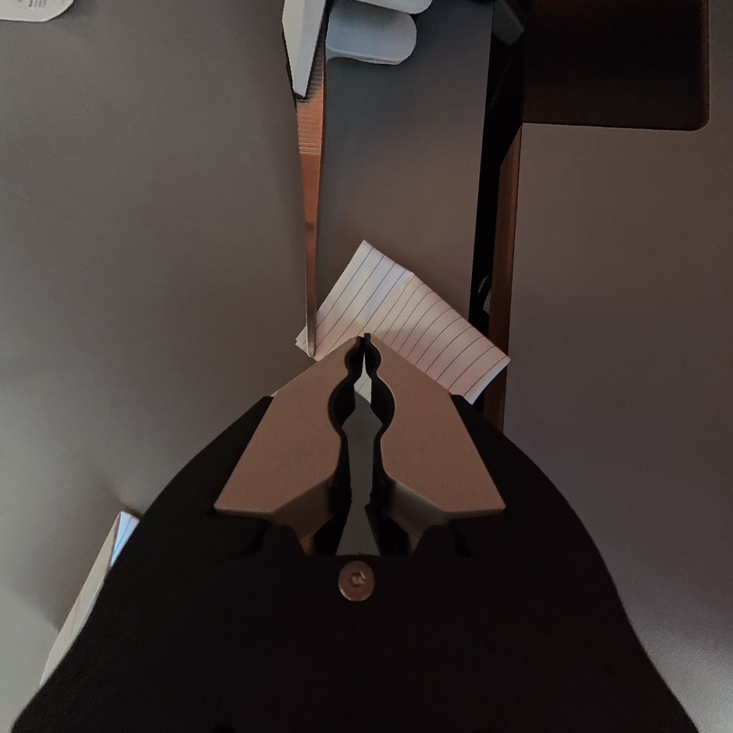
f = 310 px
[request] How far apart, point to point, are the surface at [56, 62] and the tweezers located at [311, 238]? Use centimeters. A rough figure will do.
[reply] 21 cm
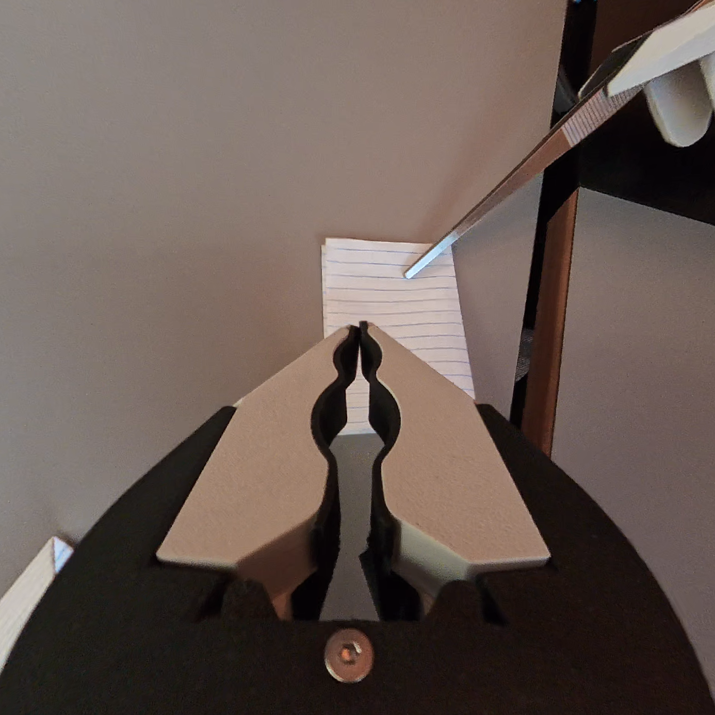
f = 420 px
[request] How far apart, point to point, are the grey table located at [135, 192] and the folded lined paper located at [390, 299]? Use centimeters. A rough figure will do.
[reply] 13 cm
